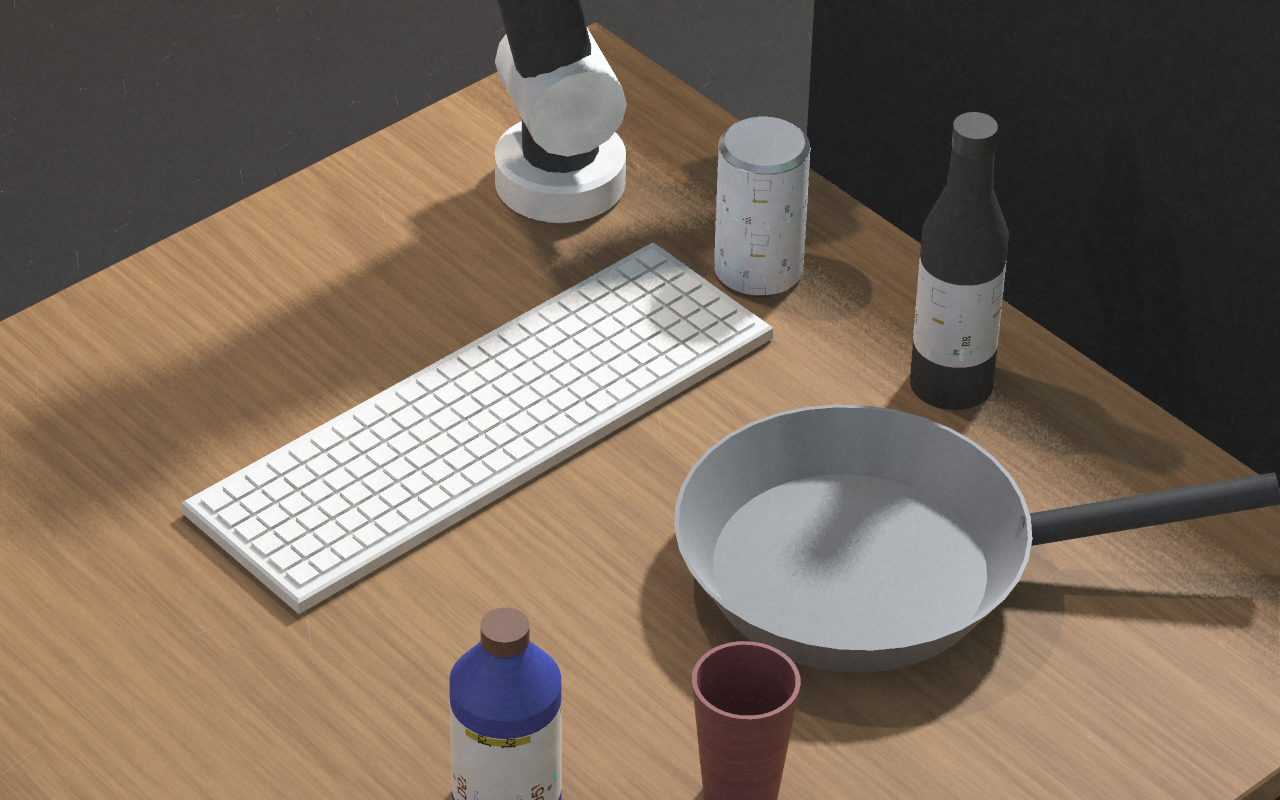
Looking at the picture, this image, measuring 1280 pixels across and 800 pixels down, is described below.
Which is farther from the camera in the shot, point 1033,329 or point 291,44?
point 291,44

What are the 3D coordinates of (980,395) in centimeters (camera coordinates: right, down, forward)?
(24.2, -0.3, 268.5)

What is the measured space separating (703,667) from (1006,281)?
0.94 metres

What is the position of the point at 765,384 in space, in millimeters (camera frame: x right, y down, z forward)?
(90, -11, 2703)

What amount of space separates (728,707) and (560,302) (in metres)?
0.46

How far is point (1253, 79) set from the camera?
9.374ft

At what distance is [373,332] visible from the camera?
2.74 metres

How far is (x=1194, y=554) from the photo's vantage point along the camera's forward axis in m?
2.58

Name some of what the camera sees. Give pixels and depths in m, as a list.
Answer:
- keyboard (473, 426): 2.643 m

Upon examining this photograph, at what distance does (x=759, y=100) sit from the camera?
396.7 centimetres

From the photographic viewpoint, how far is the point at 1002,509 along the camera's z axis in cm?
256.4

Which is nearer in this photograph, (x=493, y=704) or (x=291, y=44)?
(x=493, y=704)

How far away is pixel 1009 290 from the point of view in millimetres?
3207

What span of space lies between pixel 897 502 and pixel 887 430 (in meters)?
0.05

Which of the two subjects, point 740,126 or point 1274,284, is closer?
point 740,126

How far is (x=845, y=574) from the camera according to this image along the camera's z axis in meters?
2.55

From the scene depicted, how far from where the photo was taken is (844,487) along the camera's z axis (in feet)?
8.59

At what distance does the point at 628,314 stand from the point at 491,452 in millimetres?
175
